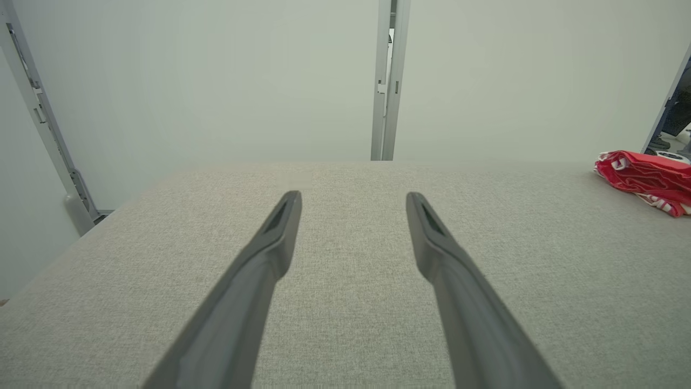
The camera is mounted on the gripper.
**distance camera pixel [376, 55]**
~75.3 cm

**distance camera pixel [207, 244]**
~31.1 cm

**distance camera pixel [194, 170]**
~52.5 cm

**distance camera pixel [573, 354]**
~21.2 cm

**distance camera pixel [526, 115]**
~85.2 cm

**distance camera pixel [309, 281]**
~26.6 cm

